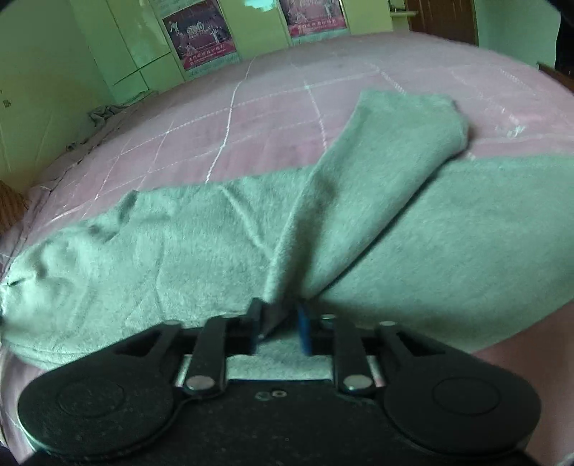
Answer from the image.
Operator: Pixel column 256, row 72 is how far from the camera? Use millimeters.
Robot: 753
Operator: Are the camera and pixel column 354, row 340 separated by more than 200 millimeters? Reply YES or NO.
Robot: NO
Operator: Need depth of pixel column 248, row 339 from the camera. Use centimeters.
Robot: 9.6
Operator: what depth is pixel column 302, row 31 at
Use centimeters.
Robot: 145.3
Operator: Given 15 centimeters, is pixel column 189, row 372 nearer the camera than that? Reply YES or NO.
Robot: YES
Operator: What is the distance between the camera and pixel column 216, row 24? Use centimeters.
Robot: 135.4
